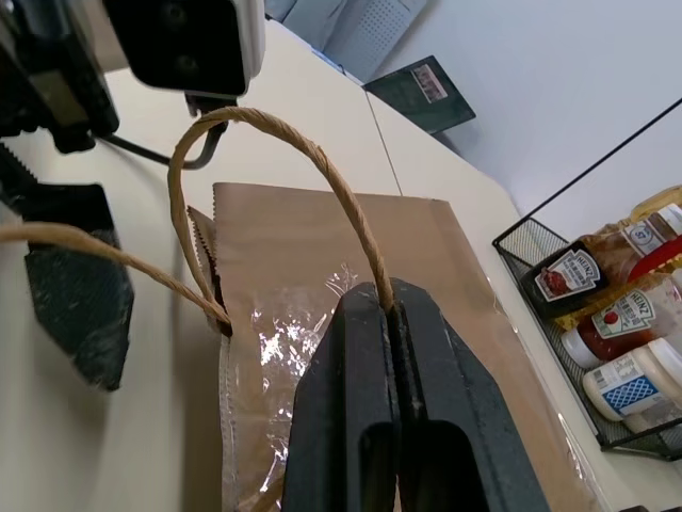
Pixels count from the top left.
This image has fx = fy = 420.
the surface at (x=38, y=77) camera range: 12.2 cm
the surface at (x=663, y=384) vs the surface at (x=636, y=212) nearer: the surface at (x=663, y=384)
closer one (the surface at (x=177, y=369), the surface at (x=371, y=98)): the surface at (x=177, y=369)
